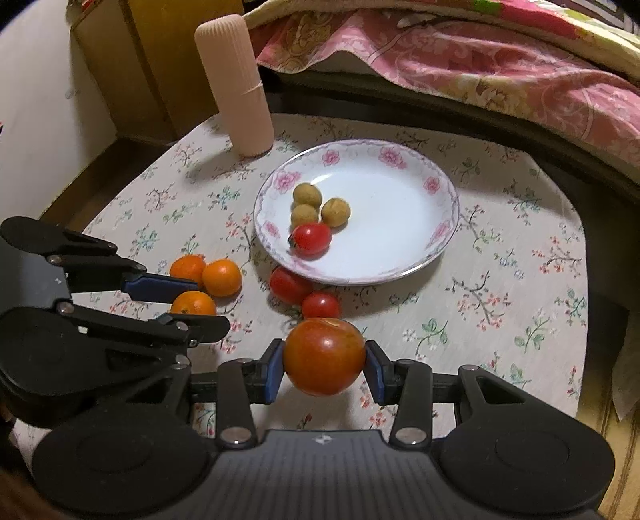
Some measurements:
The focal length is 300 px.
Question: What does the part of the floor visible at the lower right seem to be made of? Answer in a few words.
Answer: Wood, or something wood-like

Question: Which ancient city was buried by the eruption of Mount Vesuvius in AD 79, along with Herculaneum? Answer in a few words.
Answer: Pompeii

Question: Length of the straight line joining the pink flowered quilt at column 480, row 68 and the rose-patterned plate at column 400, row 156? In centimetres, please. Format: JSON
Answer: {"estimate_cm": 13.6}

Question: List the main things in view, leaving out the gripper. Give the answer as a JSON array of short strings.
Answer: ["plate with pink flowers", "green-brown round fruits like olives", "small red tomatoes", "large tomato", "small orange fruits", "ribbed beige cylinder", "floral table cover", "pink floral bedding"]

Question: need distance the spot at pixel column 495, row 122 to the spot at pixel column 534, row 149
In centimetres, please. Format: JSON
Answer: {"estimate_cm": 5.3}

Question: Say the depth of the rose-patterned plate at column 400, row 156. In centimetres, please. Format: JSON
Answer: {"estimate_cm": 28.7}

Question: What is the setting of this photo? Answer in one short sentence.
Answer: It shows a small table with a floral cover, next to what looks like a bed.

